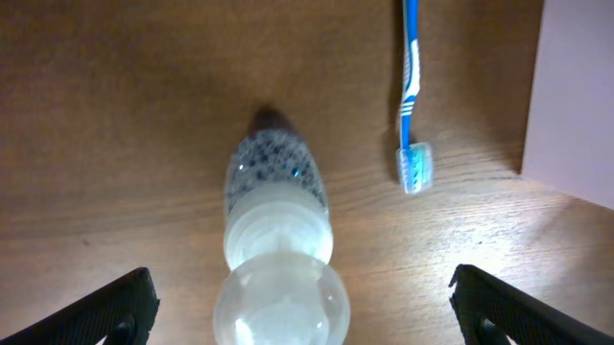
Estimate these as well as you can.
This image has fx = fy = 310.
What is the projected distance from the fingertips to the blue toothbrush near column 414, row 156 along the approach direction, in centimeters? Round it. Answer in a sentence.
The blue toothbrush near column 414, row 156 lies ahead of the gripper tips, along the gripper axis, by 14 cm.

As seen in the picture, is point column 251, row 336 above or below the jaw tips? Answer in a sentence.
Point column 251, row 336 appears below the jaw tips in the picture.

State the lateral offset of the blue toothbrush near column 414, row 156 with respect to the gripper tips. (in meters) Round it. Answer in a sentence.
The left-right offset of the blue toothbrush near column 414, row 156 with respect to the end effector is 0.08 m to the right.

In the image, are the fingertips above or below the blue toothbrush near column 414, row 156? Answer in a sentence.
In the image, the fingertips are below the blue toothbrush near column 414, row 156.

